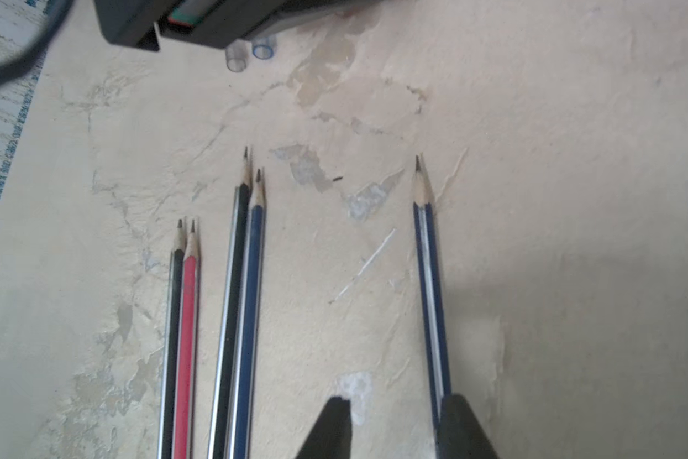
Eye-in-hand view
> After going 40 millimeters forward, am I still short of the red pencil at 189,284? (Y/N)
Y
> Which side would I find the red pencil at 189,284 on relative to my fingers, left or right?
It's left for the red pencil at 189,284.
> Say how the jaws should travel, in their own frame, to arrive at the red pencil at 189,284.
Go 102 millimeters to the left, 24 millimeters down and 85 millimeters forward.
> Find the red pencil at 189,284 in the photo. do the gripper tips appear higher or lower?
In the photo, the gripper tips appear lower than the red pencil at 189,284.
